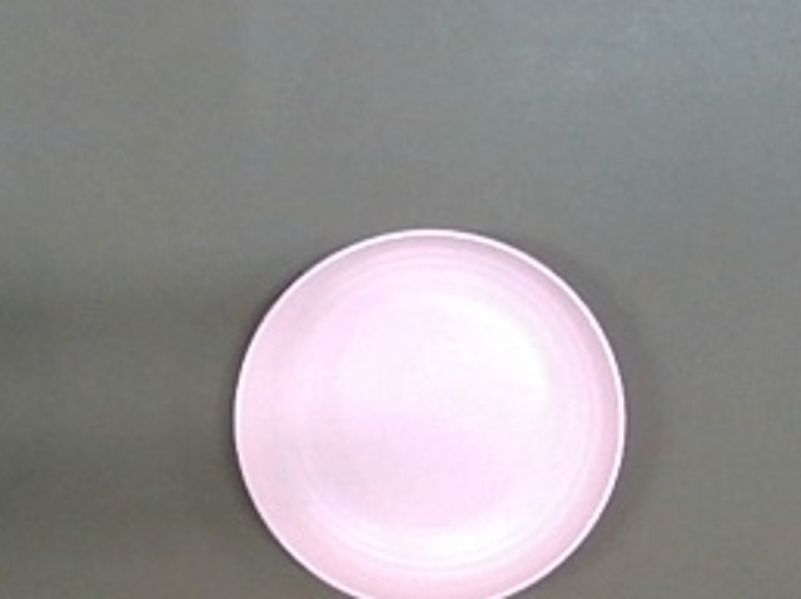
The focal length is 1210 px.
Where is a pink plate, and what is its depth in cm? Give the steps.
Position in the image: (429, 417)
Edge pixels: (234, 422), (625, 422)
Size in the image = 625 − 234 = 391 px
Physical size ≈ 19.9 cm
Distance = focal length × physical size / size in the image = 1210 × 19.9 / 391 = 61.6 cm
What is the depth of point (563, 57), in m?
0.611
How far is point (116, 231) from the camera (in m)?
0.622
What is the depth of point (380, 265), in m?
0.609
